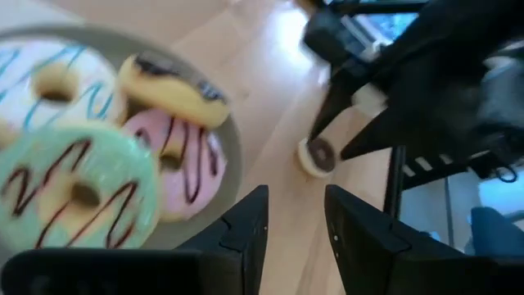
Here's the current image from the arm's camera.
- If the grey plate @ <117, 45> were nudged away from the picture's centre line, which way would it travel, left or right?
- left
- Does the small donut @ <153, 83> appear somewhere other than right of the photo's centre?
- yes
